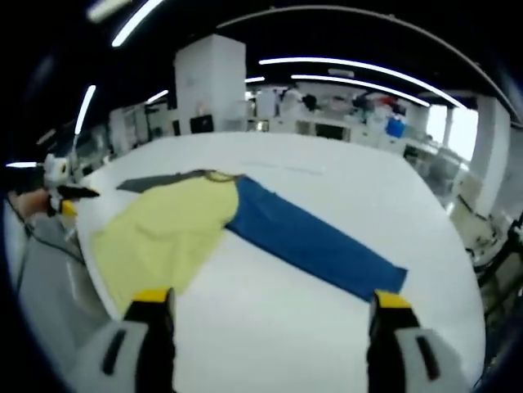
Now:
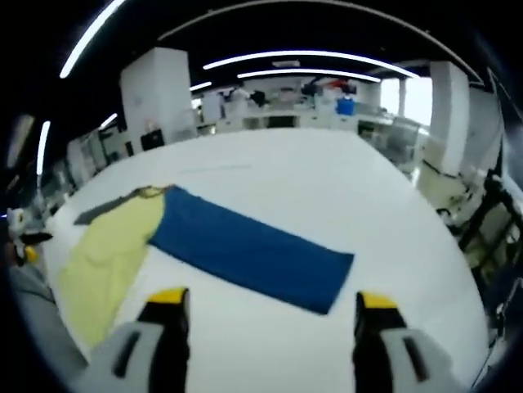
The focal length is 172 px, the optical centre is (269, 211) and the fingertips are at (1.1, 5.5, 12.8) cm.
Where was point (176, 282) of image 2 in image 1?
[259, 271]
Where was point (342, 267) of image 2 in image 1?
[398, 279]
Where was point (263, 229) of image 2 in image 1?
[338, 235]
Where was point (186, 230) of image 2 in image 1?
[267, 222]
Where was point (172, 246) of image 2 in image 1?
[257, 236]
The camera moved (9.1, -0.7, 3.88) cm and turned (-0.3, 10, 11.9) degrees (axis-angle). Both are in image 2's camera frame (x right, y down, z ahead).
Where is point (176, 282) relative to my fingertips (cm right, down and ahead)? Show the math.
Same point in image 1: (259, 271)
Lens distortion: too large to triangulate
Depth by eye ≈ 19.3 cm
Right of the camera ≈ -12.6 cm
Down from the camera ≈ 9.5 cm
Offset = (right, down, depth) − fingertips = (-12.6, 9.5, 19.3) − (1.1, 5.5, 12.8) = (-13.7, 4.0, 6.5) cm
Would the fingertips close on that exact spot? no
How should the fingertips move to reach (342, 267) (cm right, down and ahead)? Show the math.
Same point in image 1: (398, 279)
Lens distortion: too large to triangulate
Depth by eye ≈ 19.5 cm
Right of the camera ≈ 9.3 cm
Down from the camera ≈ 7.1 cm
Offset = (right, down, depth) − fingertips = (9.3, 7.1, 19.5) − (1.1, 5.5, 12.8) = (8.2, 1.6, 6.7) cm
Would the fingertips close on that exact spot? no
